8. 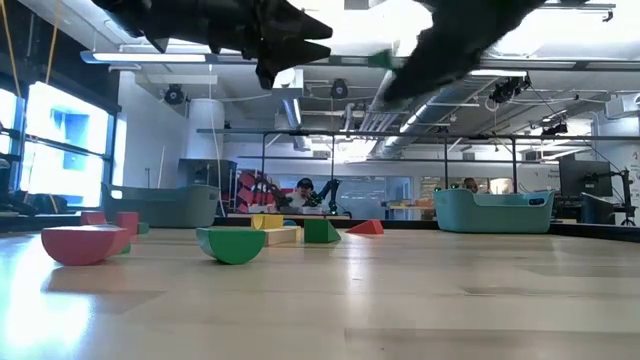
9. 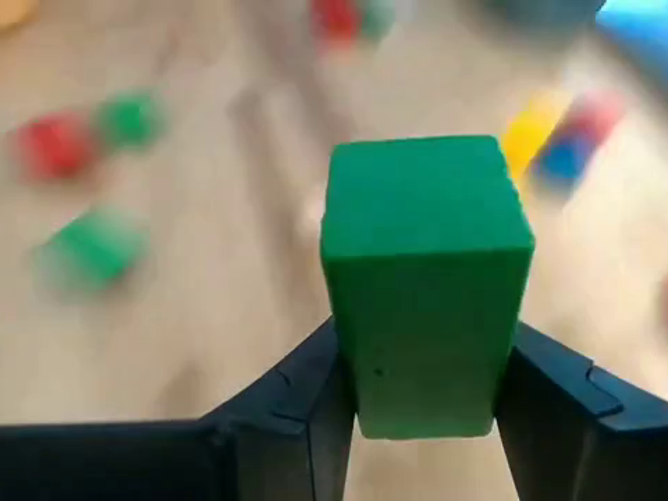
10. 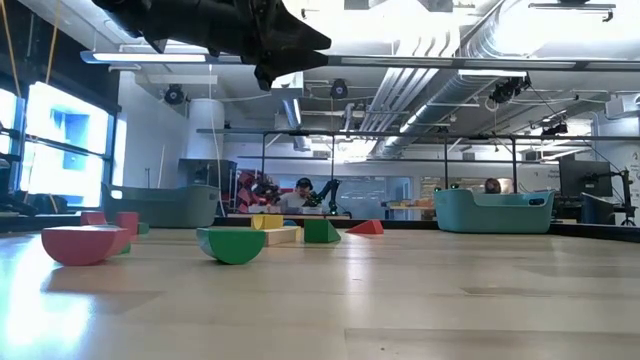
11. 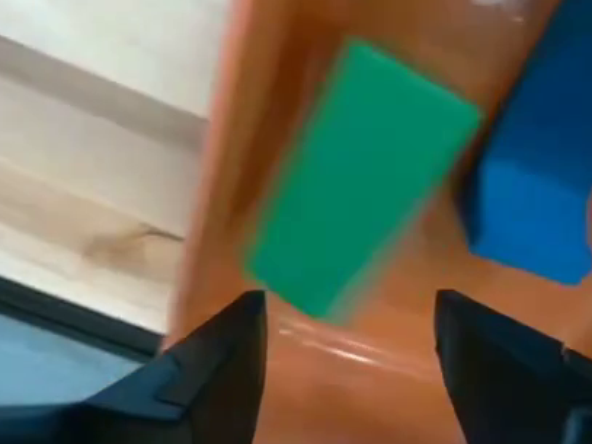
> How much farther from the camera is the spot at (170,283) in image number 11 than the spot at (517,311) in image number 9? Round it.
11 centimetres
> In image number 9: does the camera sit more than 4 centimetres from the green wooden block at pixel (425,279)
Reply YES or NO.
YES
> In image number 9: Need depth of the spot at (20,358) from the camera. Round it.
24 centimetres
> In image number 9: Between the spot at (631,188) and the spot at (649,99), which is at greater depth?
the spot at (649,99)
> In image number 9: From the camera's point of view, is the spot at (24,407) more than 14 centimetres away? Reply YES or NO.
YES
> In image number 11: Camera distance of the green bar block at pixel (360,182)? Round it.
11 centimetres
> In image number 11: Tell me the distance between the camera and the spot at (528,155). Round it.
11 centimetres
